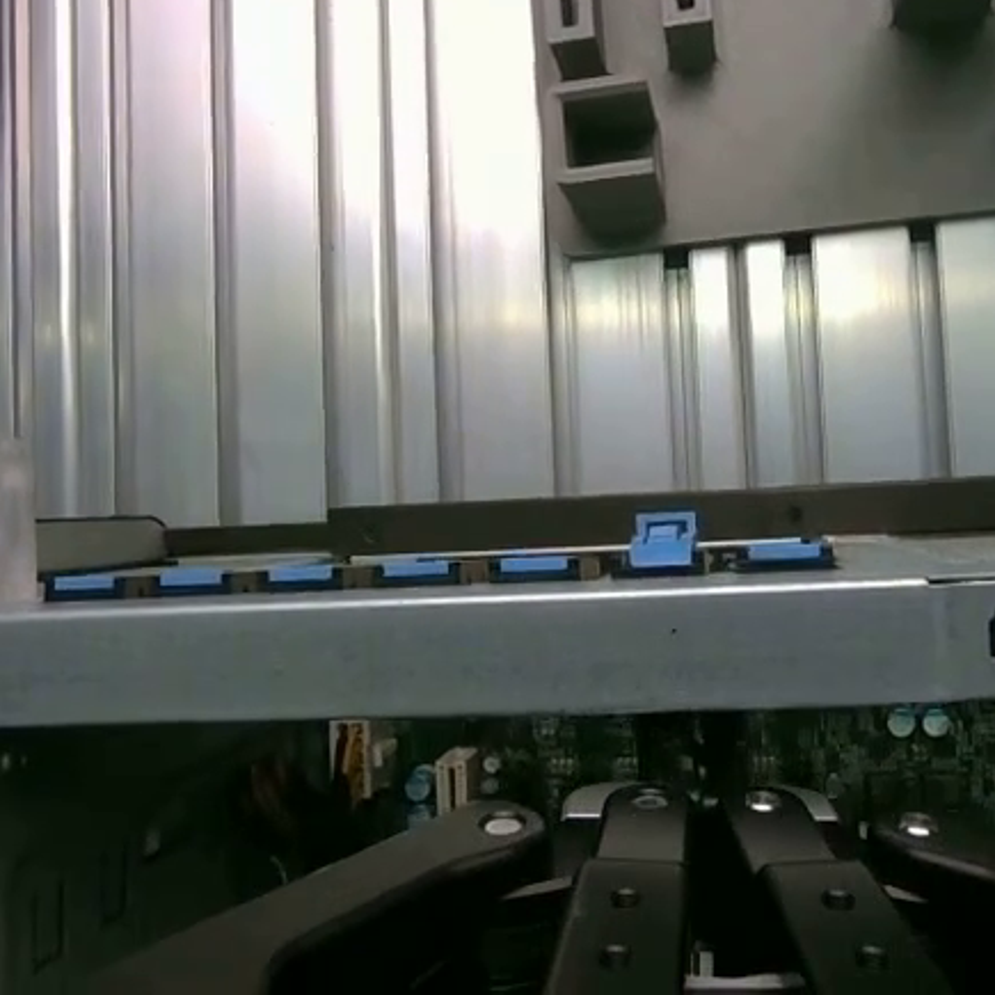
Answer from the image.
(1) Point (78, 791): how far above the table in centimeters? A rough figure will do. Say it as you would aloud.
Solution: Thirteen centimetres
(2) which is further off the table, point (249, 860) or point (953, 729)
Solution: Point (249, 860)
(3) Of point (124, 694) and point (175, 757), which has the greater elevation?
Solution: Point (124, 694)
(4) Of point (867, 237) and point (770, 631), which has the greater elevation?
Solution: Point (770, 631)
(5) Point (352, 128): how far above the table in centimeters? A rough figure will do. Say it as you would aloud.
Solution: Zero centimetres
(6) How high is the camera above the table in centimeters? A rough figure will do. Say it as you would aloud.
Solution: Twenty-nine centimetres
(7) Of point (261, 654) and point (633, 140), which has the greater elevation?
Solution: Point (261, 654)
